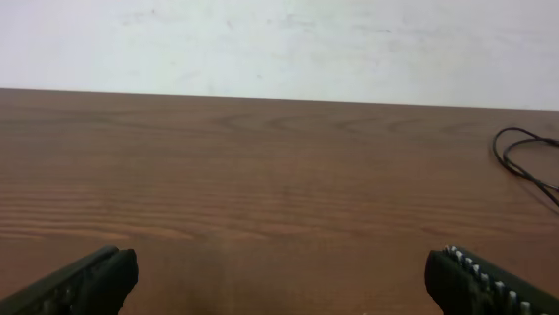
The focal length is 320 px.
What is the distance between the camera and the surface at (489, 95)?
By my estimate, the surface at (489, 95) is 25.5 inches from the camera.
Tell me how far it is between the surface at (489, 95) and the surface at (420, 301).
As the crow flies, the surface at (489, 95) to the surface at (420, 301) is 21.5 inches.
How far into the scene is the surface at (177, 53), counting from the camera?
Seen from the camera, the surface at (177, 53) lies at a depth of 22.1 inches.
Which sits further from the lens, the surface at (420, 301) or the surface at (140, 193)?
Measured from the camera, the farther of the surface at (140, 193) and the surface at (420, 301) is the surface at (140, 193).
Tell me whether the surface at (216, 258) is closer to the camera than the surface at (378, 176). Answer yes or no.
Yes
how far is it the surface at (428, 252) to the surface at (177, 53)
The surface at (428, 252) and the surface at (177, 53) sit about 19.4 inches from each other.
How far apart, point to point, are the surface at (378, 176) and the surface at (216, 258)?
The direct distance between the surface at (378, 176) and the surface at (216, 258) works out to 9.4 inches.
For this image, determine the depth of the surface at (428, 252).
The surface at (428, 252) has a depth from the camera of 12.7 inches.
